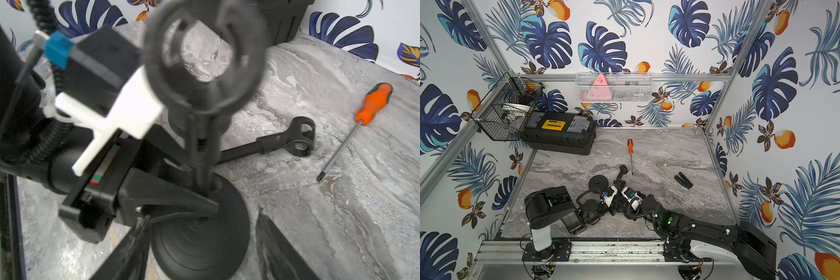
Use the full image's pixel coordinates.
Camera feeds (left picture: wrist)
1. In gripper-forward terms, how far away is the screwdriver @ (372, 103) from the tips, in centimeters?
~25.1 centimeters
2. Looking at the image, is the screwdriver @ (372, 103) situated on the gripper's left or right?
right
